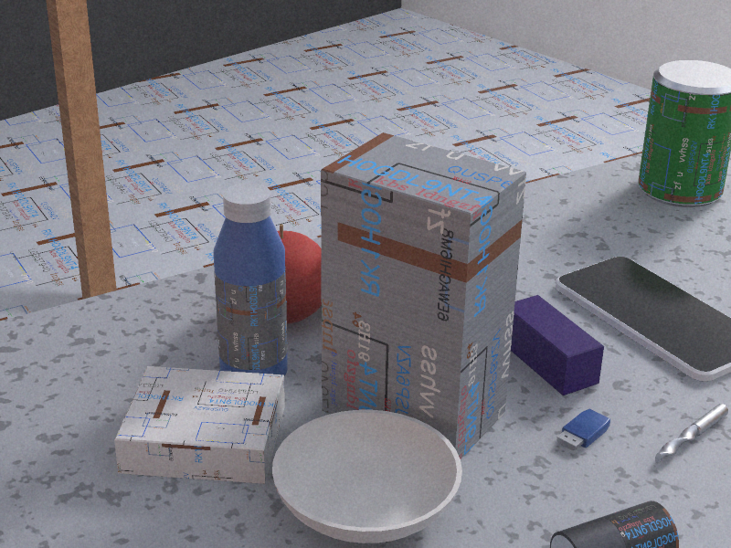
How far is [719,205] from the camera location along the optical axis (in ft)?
3.403

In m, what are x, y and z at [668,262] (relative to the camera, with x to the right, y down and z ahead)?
(0.241, -0.009, 0.947)

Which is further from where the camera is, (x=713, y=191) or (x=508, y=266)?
(x=713, y=191)

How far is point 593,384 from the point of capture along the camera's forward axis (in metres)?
0.797

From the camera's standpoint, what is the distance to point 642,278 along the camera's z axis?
90.8 centimetres

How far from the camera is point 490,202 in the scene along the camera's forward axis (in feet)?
2.143

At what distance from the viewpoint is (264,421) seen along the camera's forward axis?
0.716m

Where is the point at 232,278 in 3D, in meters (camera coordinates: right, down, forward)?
(-0.084, 0.003, 0.750)

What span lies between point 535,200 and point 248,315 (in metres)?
0.368

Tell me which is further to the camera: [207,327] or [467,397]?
[207,327]

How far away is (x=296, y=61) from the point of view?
154.66 inches

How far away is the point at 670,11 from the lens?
3.602 m

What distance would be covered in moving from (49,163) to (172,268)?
0.700m

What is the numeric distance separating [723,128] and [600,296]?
0.218m

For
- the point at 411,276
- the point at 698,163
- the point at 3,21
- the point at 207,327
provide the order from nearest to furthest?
the point at 411,276, the point at 207,327, the point at 698,163, the point at 3,21

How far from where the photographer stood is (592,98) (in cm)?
368.2

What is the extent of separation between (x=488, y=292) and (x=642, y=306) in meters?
0.227

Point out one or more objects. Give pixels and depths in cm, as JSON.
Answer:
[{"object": "phone", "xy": [654, 315], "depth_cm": 86.2}, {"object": "box", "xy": [419, 284], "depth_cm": 67.7}]
